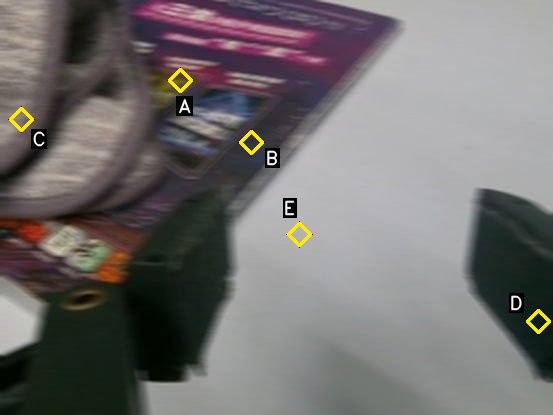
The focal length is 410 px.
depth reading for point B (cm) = 19.1
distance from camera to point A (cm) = 23.1
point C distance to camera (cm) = 16.1
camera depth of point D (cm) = 7.3
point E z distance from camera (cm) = 15.9
